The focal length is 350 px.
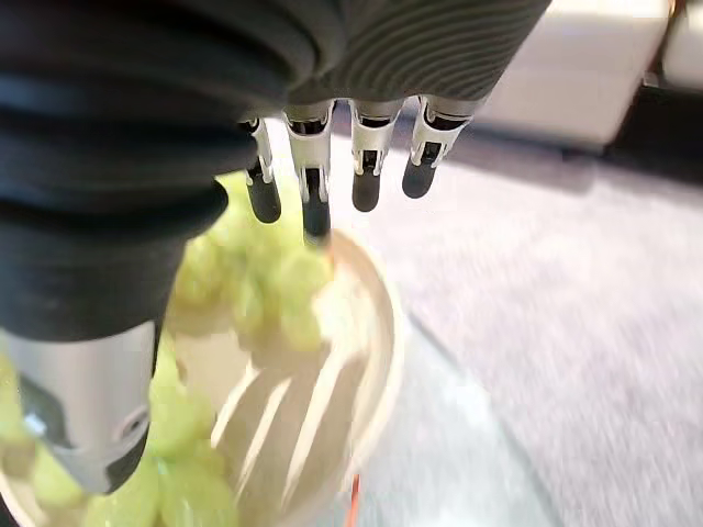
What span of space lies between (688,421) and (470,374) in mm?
304

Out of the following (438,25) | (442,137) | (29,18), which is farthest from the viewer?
(442,137)

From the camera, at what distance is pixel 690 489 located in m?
0.444

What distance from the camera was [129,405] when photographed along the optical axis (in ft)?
0.238

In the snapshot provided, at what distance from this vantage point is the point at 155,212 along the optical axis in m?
0.053

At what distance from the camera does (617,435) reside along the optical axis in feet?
1.611

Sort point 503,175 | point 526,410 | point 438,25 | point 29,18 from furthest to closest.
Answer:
point 503,175, point 526,410, point 438,25, point 29,18

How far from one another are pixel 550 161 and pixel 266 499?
1.020 m

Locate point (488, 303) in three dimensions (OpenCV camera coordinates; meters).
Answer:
(0.279, 0.038, 0.632)

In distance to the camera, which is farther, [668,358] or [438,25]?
[668,358]

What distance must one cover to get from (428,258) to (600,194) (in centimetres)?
45.8

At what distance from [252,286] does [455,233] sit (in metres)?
0.625

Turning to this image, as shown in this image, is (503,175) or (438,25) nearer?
(438,25)

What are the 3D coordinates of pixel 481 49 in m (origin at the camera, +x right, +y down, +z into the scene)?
(0.033, -0.052, 0.078)

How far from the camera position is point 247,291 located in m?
0.213

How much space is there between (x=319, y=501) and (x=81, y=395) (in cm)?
11.4

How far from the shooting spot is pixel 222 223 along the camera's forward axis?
213 millimetres

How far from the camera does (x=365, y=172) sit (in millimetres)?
164

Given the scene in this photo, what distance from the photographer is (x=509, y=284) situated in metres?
0.656

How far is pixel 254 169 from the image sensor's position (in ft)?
0.453

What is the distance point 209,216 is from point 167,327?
0.568 ft

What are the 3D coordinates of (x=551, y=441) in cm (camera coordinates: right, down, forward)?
(30.4, 22.1, 48.9)

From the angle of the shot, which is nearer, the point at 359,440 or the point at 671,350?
the point at 359,440
